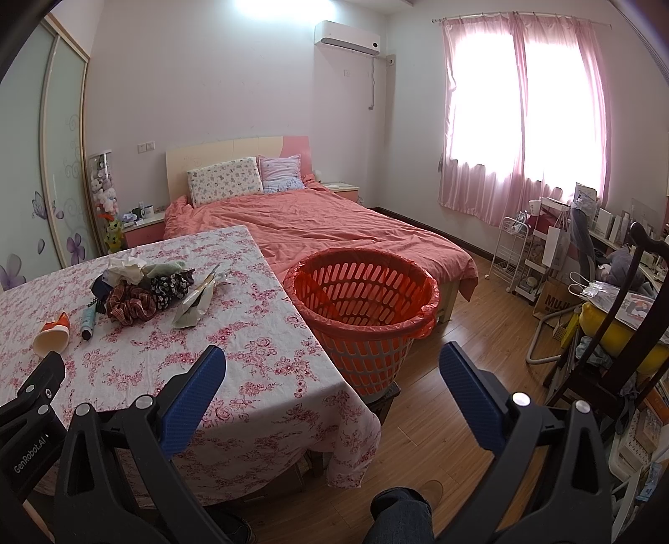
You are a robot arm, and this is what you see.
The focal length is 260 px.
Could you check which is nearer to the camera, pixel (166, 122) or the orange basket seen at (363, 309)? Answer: The orange basket seen at (363, 309) is closest.
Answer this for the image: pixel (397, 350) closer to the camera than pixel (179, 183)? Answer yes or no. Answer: Yes
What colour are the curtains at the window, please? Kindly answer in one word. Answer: Pink
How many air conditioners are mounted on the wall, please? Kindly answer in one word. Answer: One
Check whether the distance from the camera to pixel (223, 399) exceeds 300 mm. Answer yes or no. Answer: No
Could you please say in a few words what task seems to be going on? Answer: Tidying items off a table
